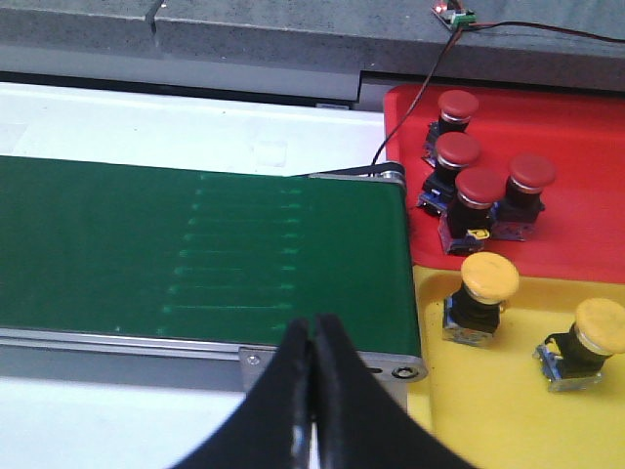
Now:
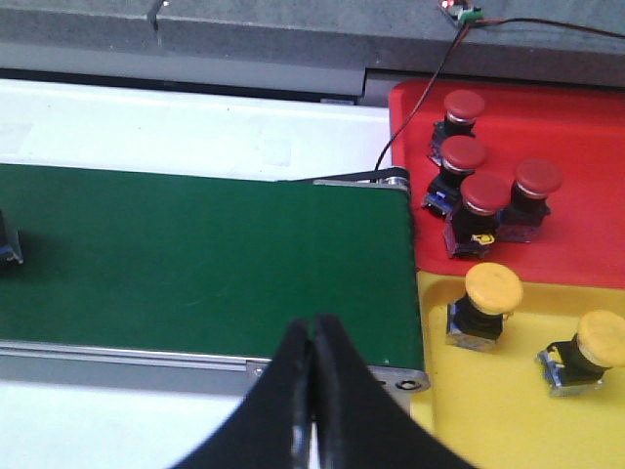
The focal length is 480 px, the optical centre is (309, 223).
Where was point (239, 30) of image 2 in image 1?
[236, 32]
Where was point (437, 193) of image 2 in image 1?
[432, 191]
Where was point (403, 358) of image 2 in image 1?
[400, 344]
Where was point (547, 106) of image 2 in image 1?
[540, 109]
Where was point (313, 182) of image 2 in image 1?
[309, 176]
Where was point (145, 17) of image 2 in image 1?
[143, 17]
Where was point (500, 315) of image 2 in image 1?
[497, 305]
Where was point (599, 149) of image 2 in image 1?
[592, 152]
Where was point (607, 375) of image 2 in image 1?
[607, 367]
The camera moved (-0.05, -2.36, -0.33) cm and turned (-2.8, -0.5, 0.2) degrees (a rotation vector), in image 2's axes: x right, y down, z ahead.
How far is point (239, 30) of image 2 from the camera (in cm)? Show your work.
Match in image 1: (236, 32)
Lens distortion: small
Without the rotation = (236, 32) rotated by (2.8, 0.5, -0.2) degrees = (238, 5)
Parallax in y = 5 - 30 = -25 px
Pixels from centre = 5 - 223 = -218 px
Depth = (focal length * move down - pixels from centre * move ahead) / parallax = (480 * (-2.36) - (-218) * (-0.33)) / (-25) = (-1132.8 - 71.94) / (-25) = -1204.74 / (-25) = 48.2 cm
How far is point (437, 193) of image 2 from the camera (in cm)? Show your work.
Match in image 1: (432, 191)
Lens distortion: small
Without the rotation = (432, 191) rotated by (2.8, 0.5, -0.2) degrees = (437, 167)
Parallax in y = 167 - 193 = -26 px
Pixels from centre = 167 - 223 = -56 px
Depth = (focal length * move down - pixels from centre * move ahead) / parallax = (480 * (-2.36) - (-56) * (-0.33)) / (-26) = (-1132.8 - 18.48) / (-26) = -1151.28 / (-26) = 44.3 cm
